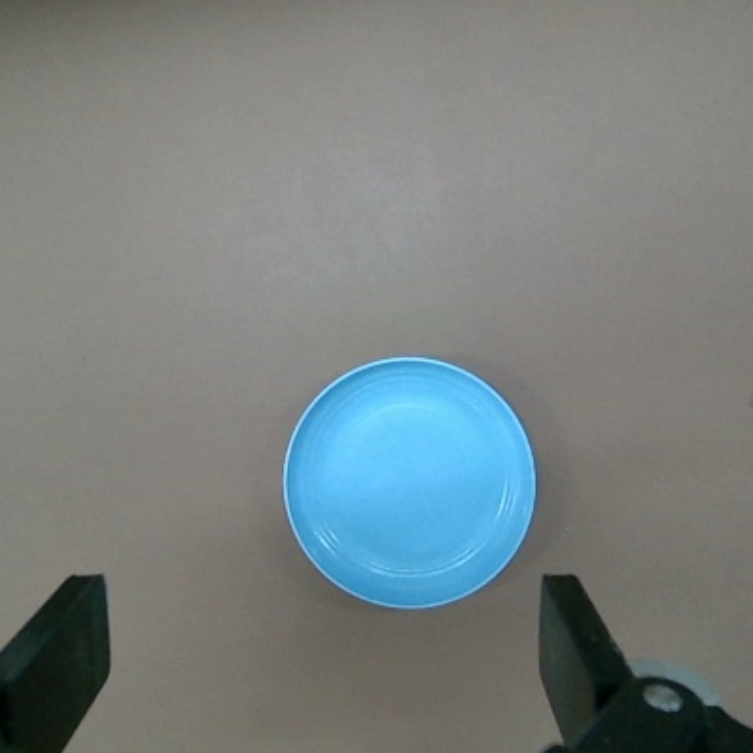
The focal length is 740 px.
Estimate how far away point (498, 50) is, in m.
0.59
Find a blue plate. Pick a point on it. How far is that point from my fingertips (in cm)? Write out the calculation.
Where the fingertips would meet: at (326, 590), depth ≈ 16.4 cm
Blue plate: at (411, 464), depth ≈ 59.1 cm
Ahead = object depth - fingertip depth = 59.1 - 16.4 = 42.7 cm
Right of the fingertips ≈ 4.1 cm
Down from the fingertips ≈ 6.0 cm
Straight-line distance = √(ahead² + right² + down²) = √(42.7² + 4.1² + 6.0²) = 43.3 cm
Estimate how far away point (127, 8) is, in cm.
60.8
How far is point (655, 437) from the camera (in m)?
0.59
